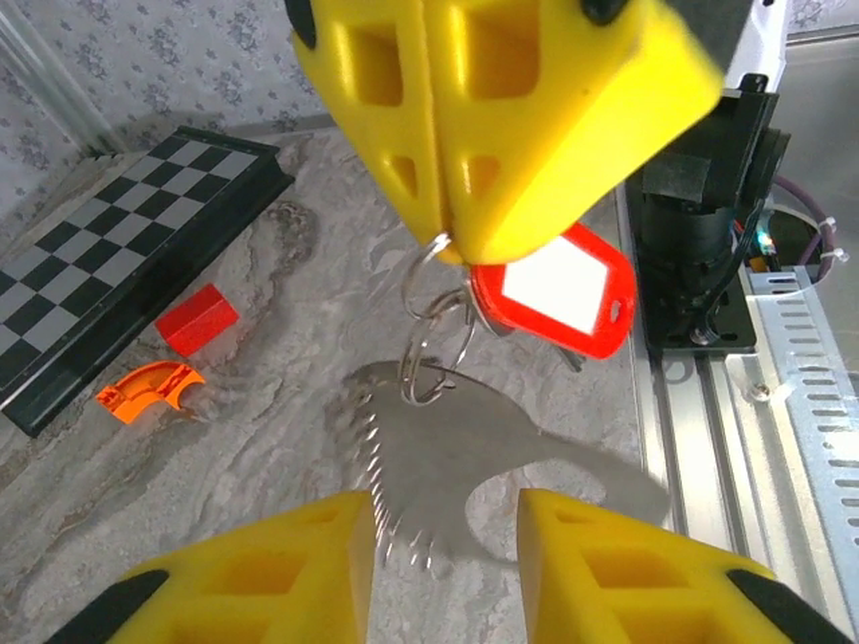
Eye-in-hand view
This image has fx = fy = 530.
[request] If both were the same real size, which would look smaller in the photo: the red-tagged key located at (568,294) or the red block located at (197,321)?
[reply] The red block
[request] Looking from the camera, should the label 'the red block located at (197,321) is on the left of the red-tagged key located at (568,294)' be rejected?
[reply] No
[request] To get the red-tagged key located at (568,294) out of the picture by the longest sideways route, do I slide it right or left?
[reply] Left
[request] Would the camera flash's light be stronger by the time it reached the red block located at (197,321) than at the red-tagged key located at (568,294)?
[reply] No
